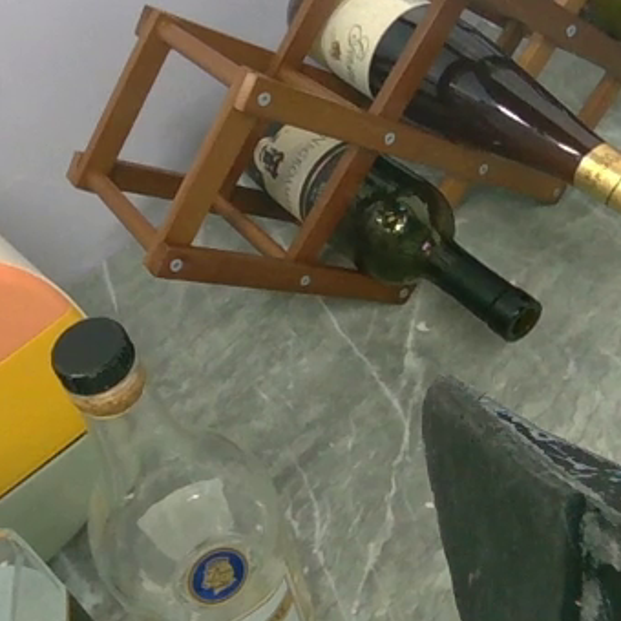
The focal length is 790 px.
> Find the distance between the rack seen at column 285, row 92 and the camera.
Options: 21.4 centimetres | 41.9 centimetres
41.9 centimetres
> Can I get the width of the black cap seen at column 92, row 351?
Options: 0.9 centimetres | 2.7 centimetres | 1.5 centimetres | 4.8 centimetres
2.7 centimetres
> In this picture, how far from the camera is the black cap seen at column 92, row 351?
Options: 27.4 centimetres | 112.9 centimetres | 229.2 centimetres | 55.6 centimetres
27.4 centimetres
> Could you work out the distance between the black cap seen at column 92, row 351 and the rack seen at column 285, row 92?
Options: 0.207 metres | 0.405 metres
0.207 metres
